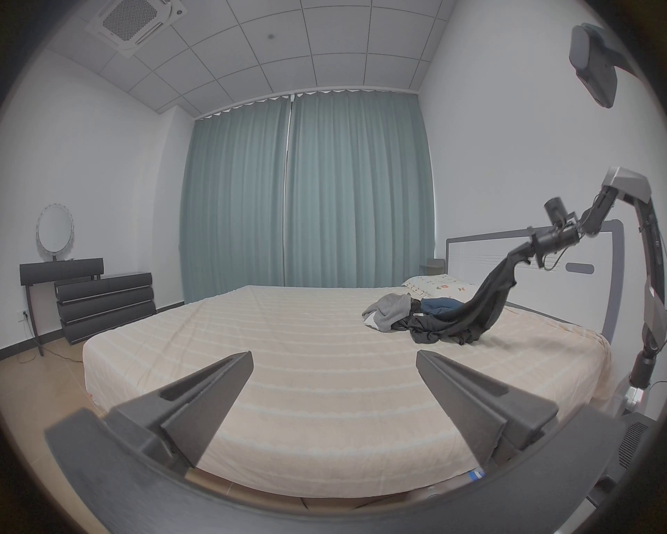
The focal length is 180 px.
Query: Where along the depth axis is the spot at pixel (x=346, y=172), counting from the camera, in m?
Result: That's 1.858 meters.
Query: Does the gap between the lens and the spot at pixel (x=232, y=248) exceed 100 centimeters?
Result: yes
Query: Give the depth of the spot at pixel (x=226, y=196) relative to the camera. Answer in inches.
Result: Maybe 77.5 inches.
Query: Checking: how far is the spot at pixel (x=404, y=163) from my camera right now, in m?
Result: Its depth is about 1.822 meters.
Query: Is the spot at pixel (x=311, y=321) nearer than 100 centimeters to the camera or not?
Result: yes
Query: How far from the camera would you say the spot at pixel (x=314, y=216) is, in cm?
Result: Somewhere near 191.1 centimeters.
